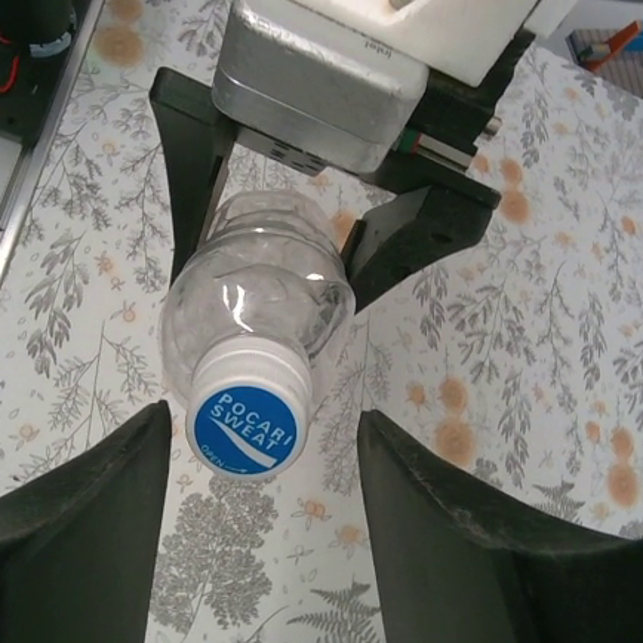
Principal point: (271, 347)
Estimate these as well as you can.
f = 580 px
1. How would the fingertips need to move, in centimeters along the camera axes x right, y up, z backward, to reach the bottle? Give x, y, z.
[-0.1, 3.1, -1.1]
